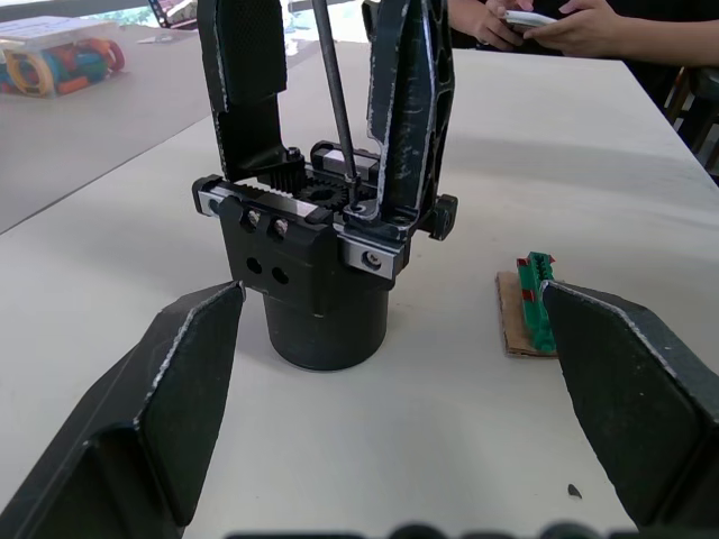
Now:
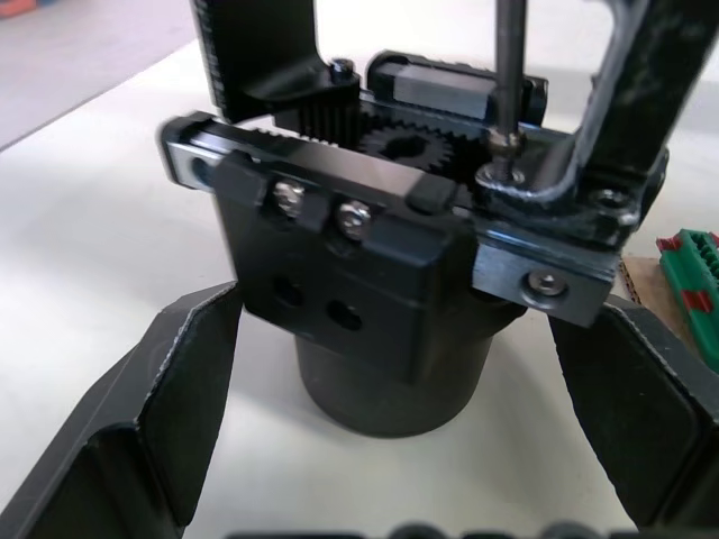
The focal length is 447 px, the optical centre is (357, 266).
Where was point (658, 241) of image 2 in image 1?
[517, 260]
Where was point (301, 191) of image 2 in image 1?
[259, 214]
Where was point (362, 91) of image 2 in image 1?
[307, 164]
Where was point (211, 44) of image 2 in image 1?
[221, 144]
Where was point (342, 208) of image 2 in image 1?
[276, 221]
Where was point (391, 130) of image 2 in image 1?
[317, 186]
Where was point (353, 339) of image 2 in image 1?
[286, 291]
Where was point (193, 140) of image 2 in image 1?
[211, 190]
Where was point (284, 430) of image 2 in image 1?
[257, 368]
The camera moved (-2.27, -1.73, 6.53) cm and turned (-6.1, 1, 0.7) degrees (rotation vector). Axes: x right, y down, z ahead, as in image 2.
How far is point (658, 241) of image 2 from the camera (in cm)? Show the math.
In image 1: (517, 260)
Lens distortion: small
With the camera's turn undone = (517, 260) rotated by (6.1, -1, -0.7) degrees = (509, 210)
Parallax in x = 509 - 658 = -149 px
Pixels from centre = 509 - 357 = 152 px
Depth = (focal length · move right - pixels from centre · move ahead) / parallax = (447 · (-2.27) - 152 · 6.53) / (-149) = (-1014.69 - 992.56) / (-149) = -2007.25 / (-149) = 13.5 cm
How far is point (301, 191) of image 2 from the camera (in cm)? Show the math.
In image 1: (259, 214)
Lens distortion: small
With the camera's turn undone = (259, 214) rotated by (6.1, -1, -0.7) degrees = (248, 166)
Parallax in x = 248 - 301 = -53 px
Pixels from centre = 248 - 357 = -109 px
Depth = (focal length · move right - pixels from centre · move ahead) / parallax = (447 · (-2.27) - (-109) · 6.53) / (-53) = (-1014.69 - (-711.77)) / (-53) = -302.92 / (-53) = 5.7 cm
